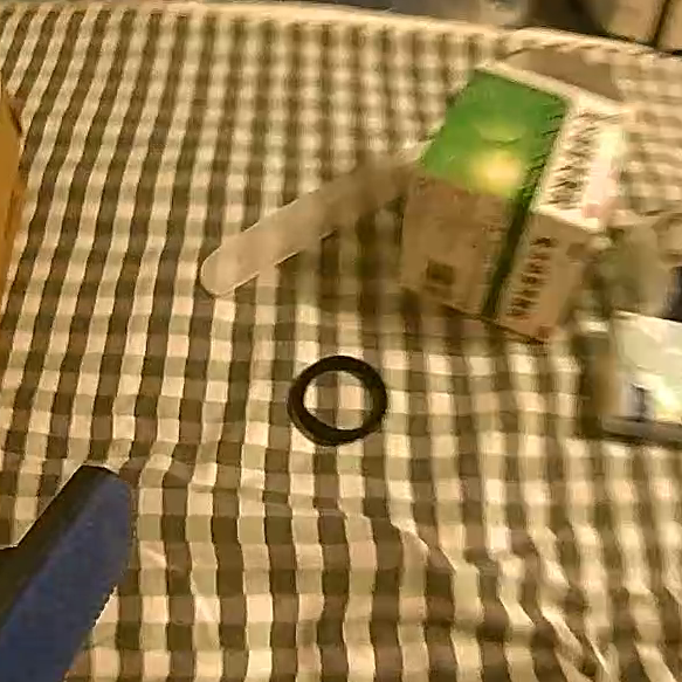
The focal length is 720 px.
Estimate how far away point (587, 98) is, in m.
0.335
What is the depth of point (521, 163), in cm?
29.8
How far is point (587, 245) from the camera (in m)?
0.284
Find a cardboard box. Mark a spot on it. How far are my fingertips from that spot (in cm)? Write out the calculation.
Where the fingertips would meet: pixel (426, 446), depth ≈ 13.1 cm
Cardboard box: pixel (509, 197), depth ≈ 28.5 cm
Ahead = object depth − fingertip depth = 28.5 − 13.1 = 15.4 cm
Right of the fingertips ≈ 3.3 cm
Down from the fingertips ≈ -6.0 cm
Straight-line distance = √(ahead² + right² + down²) = √(15.4² + 3.3² + (-6.0)²) = 16.9 cm
